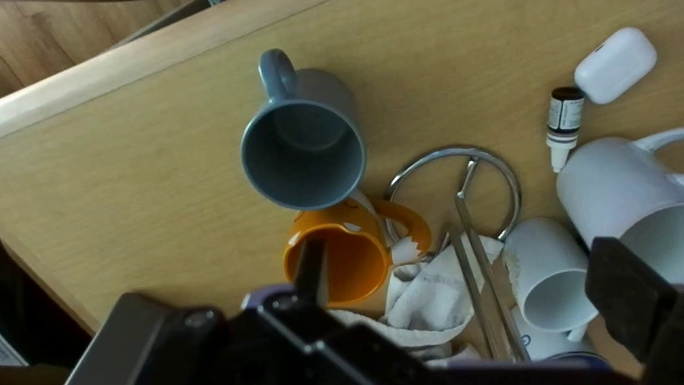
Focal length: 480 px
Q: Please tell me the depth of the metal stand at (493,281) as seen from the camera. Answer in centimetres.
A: 46.5
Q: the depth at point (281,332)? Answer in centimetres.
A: 10.6
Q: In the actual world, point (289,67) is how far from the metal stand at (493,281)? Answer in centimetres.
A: 27.9
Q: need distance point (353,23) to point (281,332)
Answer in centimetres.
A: 32.4
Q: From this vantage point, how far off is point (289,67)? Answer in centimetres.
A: 36.1
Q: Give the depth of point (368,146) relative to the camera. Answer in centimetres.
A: 44.1
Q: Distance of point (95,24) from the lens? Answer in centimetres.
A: 107.8
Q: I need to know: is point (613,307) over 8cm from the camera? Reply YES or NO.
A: YES
